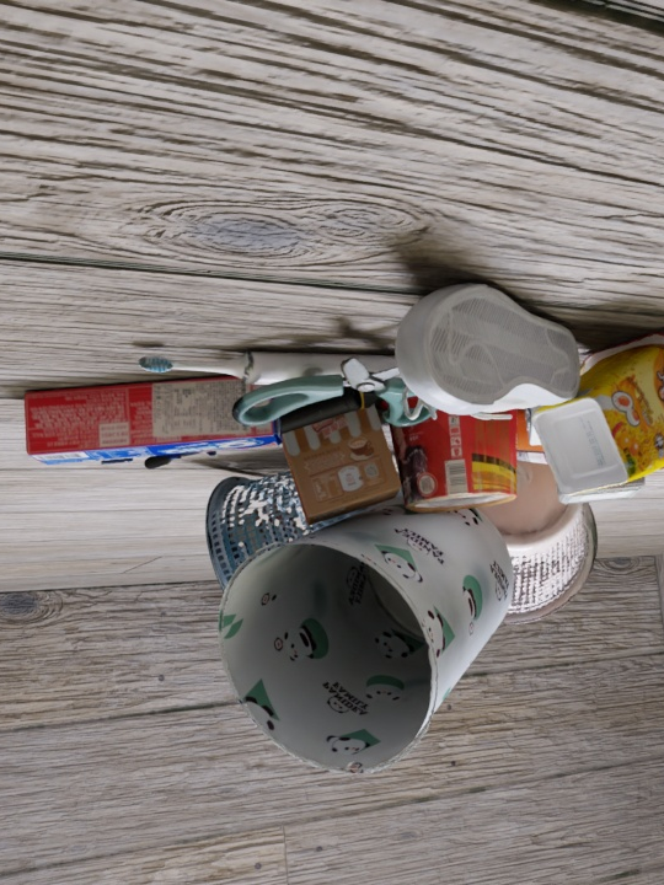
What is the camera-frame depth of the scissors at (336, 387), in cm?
91.6
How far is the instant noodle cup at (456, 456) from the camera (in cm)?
109.4
